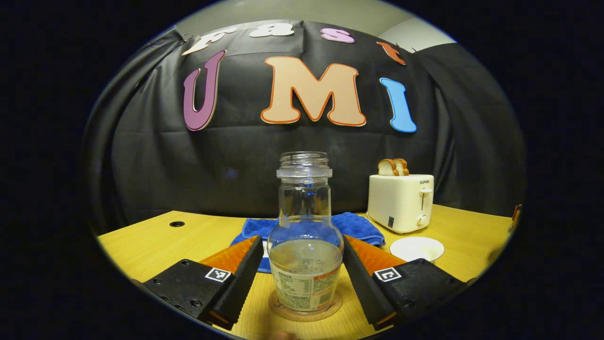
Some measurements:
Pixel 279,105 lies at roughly 0.42 m from the camera.
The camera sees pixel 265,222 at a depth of 0.36 m.
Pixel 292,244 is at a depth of 0.09 m.
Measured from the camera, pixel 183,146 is 0.40 m away.
